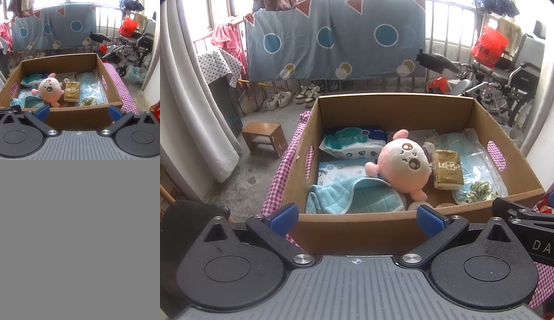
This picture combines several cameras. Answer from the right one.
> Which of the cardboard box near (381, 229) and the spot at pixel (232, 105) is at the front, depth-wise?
The cardboard box near (381, 229) is nearer the lens.
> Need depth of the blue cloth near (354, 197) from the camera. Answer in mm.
Estimated at 273mm.
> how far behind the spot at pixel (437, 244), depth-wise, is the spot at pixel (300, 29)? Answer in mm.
My estimate is 1186mm.
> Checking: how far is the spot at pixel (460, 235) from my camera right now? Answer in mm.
Close to 73mm.
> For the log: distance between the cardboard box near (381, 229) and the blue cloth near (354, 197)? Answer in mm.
That's roughly 102mm.
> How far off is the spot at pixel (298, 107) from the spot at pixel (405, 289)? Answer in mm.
Somewhere around 1682mm.
